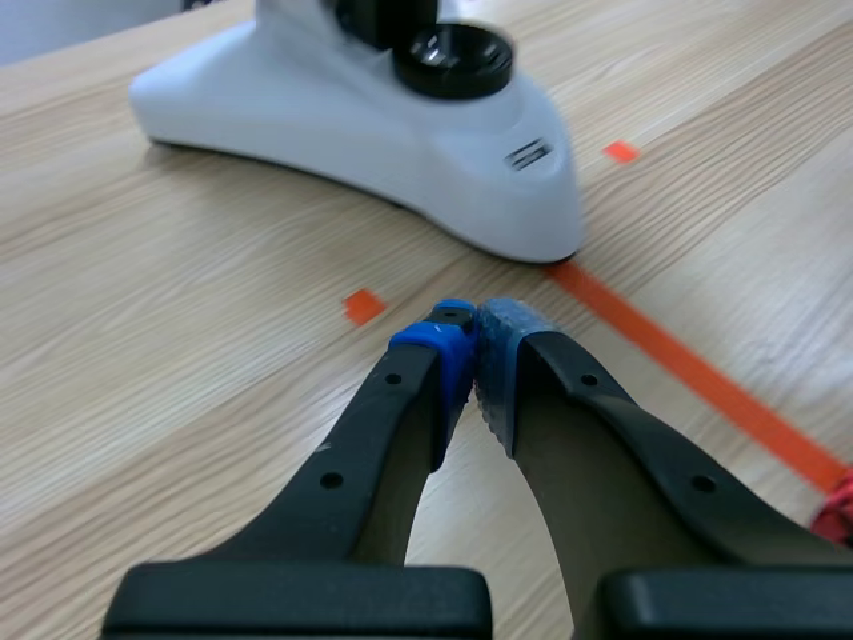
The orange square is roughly 2.0 cm across.
